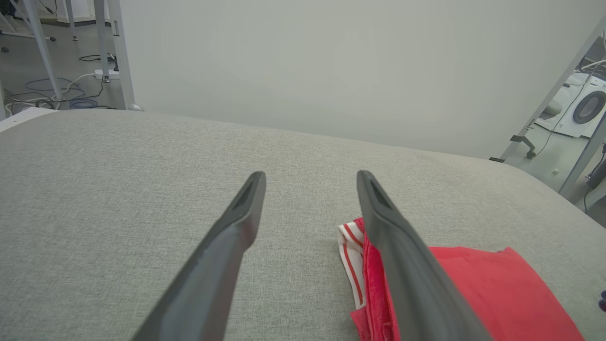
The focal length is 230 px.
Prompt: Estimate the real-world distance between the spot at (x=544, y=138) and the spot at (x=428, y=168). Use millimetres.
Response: 3298 millimetres

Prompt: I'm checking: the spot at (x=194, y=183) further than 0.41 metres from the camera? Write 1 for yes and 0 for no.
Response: 0

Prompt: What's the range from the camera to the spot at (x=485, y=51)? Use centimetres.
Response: 58.2 centimetres

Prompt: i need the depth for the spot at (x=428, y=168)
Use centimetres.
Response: 42.8 centimetres

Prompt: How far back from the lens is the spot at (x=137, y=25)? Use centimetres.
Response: 53.4 centimetres

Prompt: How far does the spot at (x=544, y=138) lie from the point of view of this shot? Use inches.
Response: 99.0 inches

